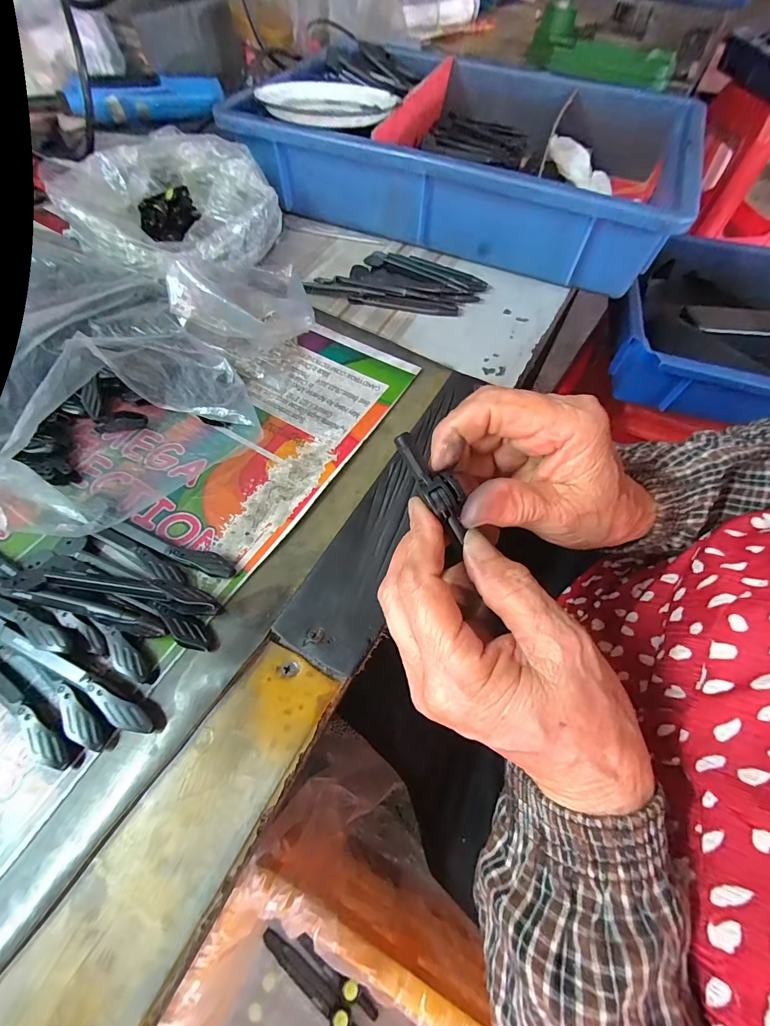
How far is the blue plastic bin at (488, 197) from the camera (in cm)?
42.2
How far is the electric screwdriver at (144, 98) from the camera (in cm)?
44.4
